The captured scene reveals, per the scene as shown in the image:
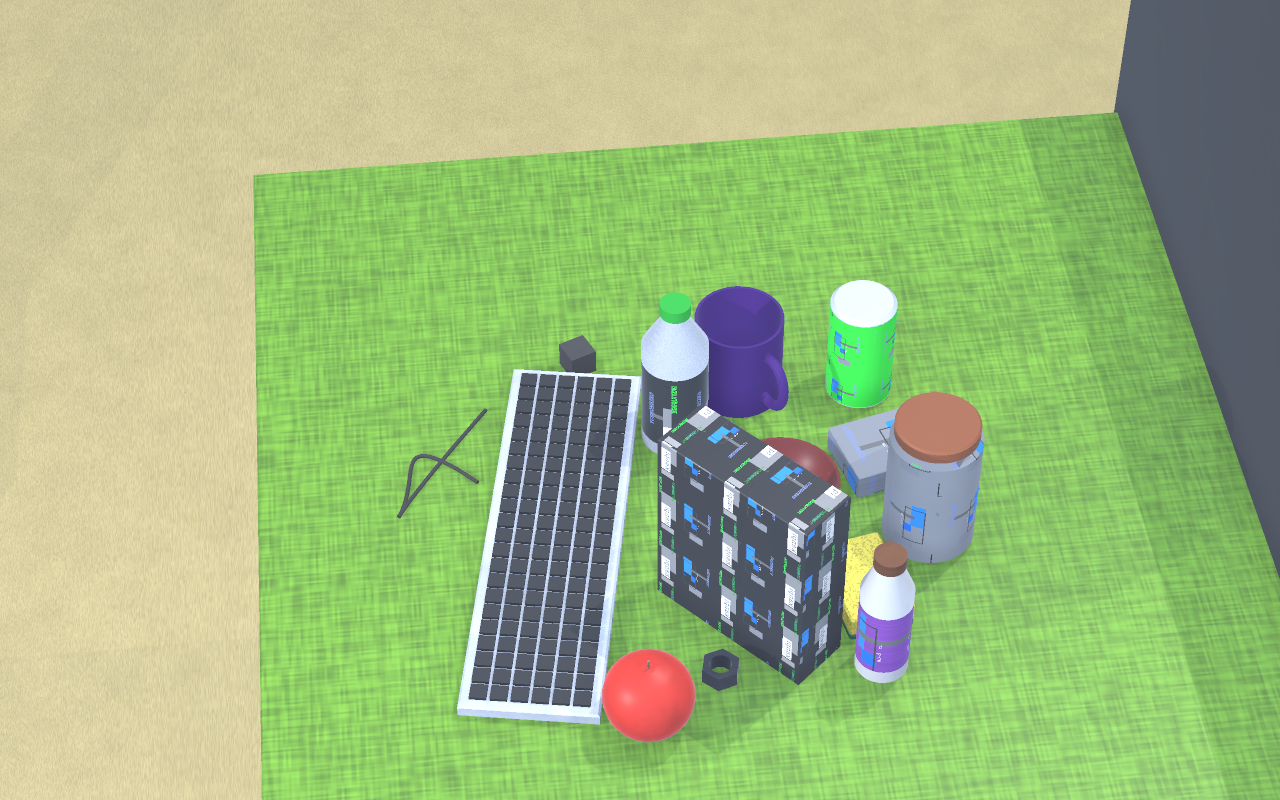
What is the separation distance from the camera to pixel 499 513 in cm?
268.7

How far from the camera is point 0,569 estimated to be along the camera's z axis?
378.2cm

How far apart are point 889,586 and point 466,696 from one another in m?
0.40

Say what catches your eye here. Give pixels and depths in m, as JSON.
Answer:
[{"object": "bottle", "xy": [885, 616], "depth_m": 2.495}]

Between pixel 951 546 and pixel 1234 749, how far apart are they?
326 mm

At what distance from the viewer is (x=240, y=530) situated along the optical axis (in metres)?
3.83

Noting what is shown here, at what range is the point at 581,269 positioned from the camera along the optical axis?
2950 mm

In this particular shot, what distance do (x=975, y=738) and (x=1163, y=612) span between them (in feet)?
0.78

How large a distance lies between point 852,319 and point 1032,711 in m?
0.43

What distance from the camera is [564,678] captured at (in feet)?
8.35

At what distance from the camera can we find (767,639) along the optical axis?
2.55 metres

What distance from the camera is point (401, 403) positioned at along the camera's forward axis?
281.4 cm

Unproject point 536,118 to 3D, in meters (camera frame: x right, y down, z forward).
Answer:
(-0.164, -0.446, 4.434)

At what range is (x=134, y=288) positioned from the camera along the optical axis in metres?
4.17

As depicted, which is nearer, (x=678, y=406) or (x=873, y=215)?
(x=678, y=406)

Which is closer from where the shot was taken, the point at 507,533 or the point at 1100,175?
the point at 507,533

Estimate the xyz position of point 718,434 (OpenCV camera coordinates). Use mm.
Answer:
(70, 31, 2496)

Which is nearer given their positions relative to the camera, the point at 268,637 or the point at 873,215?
the point at 268,637
